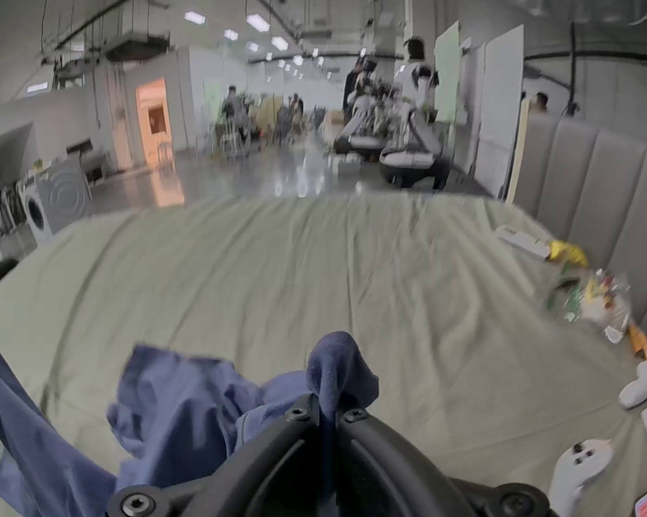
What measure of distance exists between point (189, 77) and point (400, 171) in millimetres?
6164

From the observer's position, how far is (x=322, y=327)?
354 millimetres

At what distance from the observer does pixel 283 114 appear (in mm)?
5905

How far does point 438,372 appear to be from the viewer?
27.9cm

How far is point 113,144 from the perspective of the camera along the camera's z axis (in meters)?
5.147

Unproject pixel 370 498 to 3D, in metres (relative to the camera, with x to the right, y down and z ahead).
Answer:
(0.014, 0.070, 0.056)

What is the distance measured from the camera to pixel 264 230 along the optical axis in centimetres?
63.1

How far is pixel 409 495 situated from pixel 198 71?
778.2 cm

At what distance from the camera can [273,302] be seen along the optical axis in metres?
0.401

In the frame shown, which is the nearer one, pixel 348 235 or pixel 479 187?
pixel 348 235

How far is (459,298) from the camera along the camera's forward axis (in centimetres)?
39.0

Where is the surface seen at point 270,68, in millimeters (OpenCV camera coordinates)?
(-1309, -4771, 5504)

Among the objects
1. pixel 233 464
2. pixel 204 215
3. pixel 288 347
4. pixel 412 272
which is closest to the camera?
pixel 233 464

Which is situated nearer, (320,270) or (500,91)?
(320,270)

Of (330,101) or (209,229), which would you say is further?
(330,101)

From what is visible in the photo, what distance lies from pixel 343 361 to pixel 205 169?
5.028m

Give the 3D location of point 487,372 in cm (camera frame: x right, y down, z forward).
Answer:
(20.5, 13.8, 26.8)

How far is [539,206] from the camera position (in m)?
0.633

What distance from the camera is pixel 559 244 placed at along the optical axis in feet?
1.538

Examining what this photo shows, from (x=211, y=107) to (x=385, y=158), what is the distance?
18.188 ft

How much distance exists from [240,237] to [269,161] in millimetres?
4035

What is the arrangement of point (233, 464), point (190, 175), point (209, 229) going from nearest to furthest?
point (233, 464) → point (209, 229) → point (190, 175)
